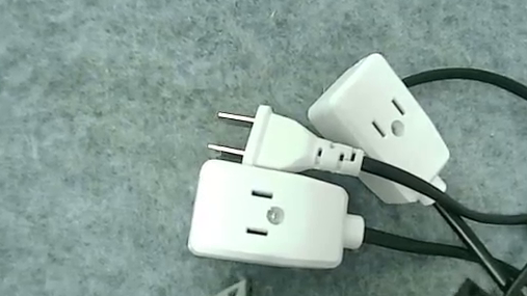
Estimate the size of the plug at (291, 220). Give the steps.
Physical size ≈ 5.7 cm
Endpoints: (194, 205), (363, 231)
Size in the image = √((363 - 194)² + (231 - 205)²) = 171 px
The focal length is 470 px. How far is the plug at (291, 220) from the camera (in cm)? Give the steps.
Depth = focal length × physical size / size in the image = 470 × 5.7 / 171 = 15.7 cm
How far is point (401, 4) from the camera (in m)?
0.209
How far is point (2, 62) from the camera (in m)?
0.158
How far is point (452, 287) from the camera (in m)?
0.182
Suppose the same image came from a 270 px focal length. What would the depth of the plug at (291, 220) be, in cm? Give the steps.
Depth = focal length × physical size / size in the image = 270 × 5.7 / 171 = 9.0 cm
